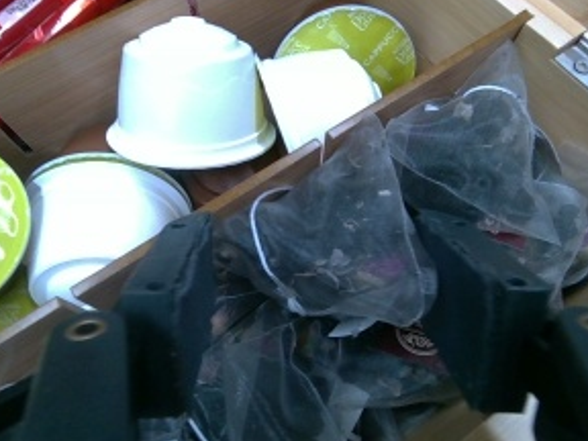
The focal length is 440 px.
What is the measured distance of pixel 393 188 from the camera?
8.8 centimetres

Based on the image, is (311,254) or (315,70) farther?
(315,70)

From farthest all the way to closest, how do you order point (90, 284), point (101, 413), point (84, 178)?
point (84, 178) → point (90, 284) → point (101, 413)

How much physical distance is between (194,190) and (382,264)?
0.069m

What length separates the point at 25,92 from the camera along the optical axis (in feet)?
0.407

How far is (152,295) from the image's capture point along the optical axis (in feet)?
0.221

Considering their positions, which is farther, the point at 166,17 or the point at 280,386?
the point at 166,17

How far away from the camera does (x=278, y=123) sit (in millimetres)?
121

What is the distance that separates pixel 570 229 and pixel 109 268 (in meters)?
0.120

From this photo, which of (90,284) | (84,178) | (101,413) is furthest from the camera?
(84,178)

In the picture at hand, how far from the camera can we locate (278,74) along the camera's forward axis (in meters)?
0.129

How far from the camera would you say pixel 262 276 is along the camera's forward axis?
10.4 centimetres

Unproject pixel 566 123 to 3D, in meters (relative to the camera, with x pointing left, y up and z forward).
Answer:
(-0.077, 0.027, 0.127)

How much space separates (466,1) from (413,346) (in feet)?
0.336

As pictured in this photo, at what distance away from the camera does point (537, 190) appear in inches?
5.09

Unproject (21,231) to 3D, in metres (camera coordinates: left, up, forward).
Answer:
(0.070, -0.003, 0.111)

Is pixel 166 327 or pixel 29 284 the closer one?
pixel 166 327

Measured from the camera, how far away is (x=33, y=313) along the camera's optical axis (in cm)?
9.1

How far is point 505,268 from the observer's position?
0.071 meters

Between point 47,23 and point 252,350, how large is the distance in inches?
4.56

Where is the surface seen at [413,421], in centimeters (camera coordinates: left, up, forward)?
(-3.0, -5.0, 11.2)

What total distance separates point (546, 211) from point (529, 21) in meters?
0.053

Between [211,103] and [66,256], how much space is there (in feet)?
0.181
